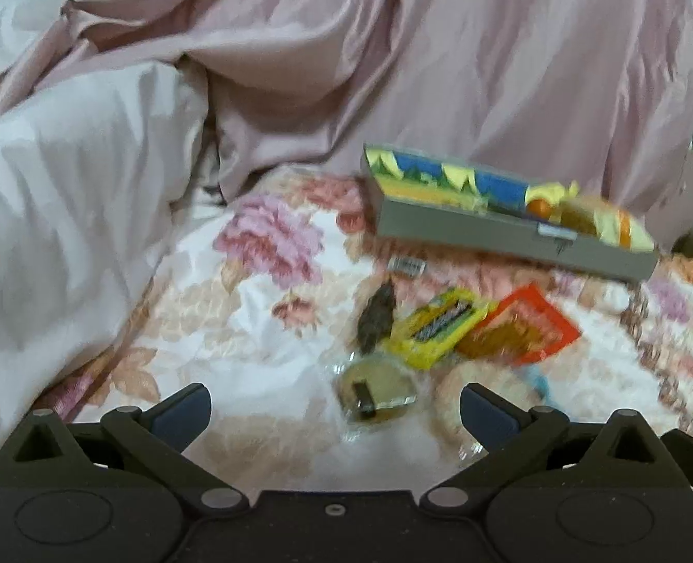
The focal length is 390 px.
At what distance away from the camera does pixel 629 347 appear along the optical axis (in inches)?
13.88

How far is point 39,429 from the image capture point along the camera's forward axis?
0.215 feet

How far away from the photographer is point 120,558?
0.037m

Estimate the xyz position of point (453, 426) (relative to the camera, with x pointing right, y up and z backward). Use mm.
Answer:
(75, -99, -246)

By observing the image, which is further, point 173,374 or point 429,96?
point 429,96

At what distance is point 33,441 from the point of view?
0.062 meters

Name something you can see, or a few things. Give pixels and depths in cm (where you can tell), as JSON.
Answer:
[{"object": "grey tray", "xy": [497, 232], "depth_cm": 32.4}, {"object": "round clear-wrapped biscuit", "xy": [375, 395]}, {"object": "red packet", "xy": [521, 330], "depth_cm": 33.5}, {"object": "dark wrapper", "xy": [377, 318], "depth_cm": 31.5}, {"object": "yellow packet", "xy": [439, 325], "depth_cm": 31.7}, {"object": "bunched white-pink duvet", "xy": [21, 207], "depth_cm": 14.8}]

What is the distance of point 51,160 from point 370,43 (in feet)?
1.463

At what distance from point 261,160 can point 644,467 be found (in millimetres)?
461

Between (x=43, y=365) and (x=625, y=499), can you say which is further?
(x=43, y=365)

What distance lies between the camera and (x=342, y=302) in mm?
352

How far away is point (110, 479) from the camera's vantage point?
5.5cm

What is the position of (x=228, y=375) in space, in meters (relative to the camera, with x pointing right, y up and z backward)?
(-0.083, -0.066, -0.257)

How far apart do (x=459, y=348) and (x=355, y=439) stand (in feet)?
0.428

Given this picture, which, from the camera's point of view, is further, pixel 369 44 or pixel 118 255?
pixel 369 44

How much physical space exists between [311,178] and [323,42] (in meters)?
0.168

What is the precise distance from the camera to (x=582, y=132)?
0.622 metres

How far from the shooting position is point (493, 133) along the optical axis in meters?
0.602
